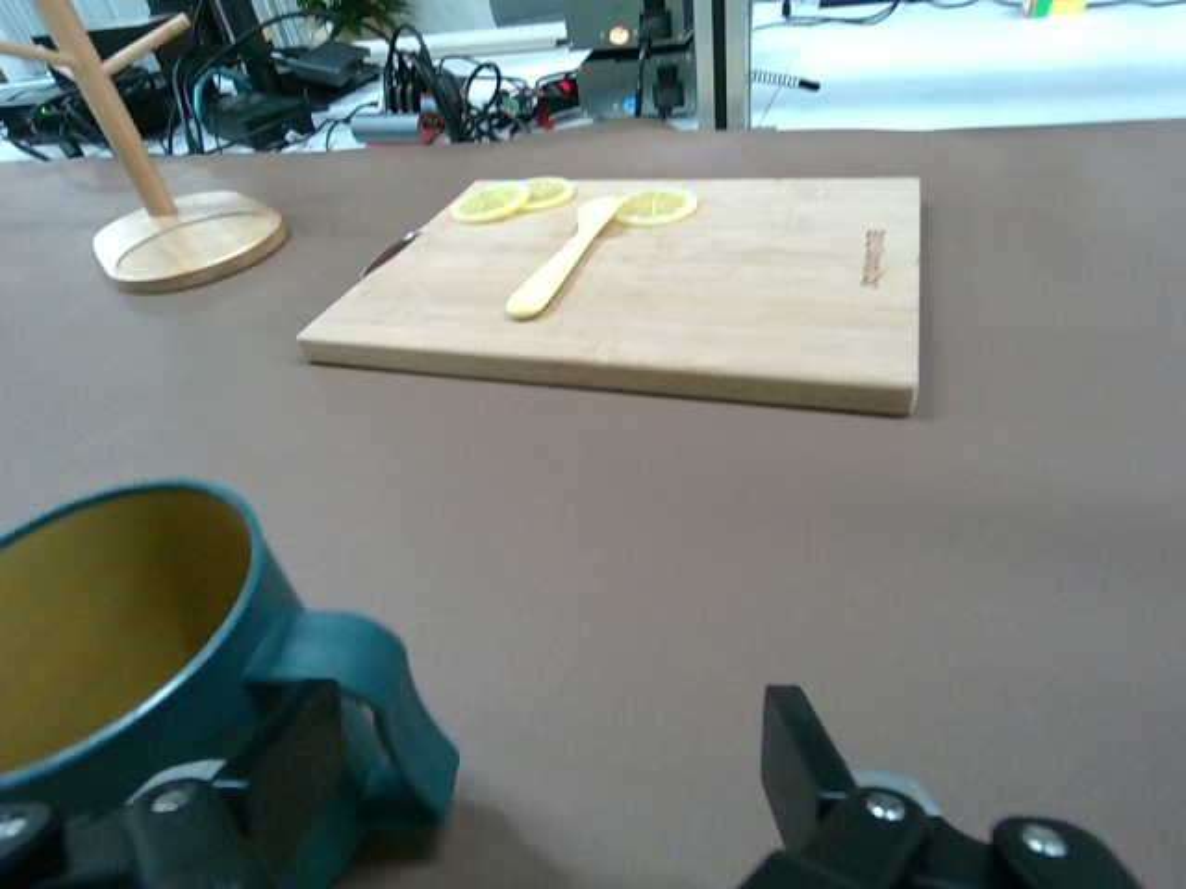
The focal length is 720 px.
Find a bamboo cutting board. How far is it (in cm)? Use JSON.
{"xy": [775, 297], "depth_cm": 37.5}
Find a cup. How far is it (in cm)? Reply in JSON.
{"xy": [154, 619], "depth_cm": 20.1}
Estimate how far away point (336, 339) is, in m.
0.402
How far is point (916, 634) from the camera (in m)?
0.232
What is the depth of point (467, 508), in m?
0.306
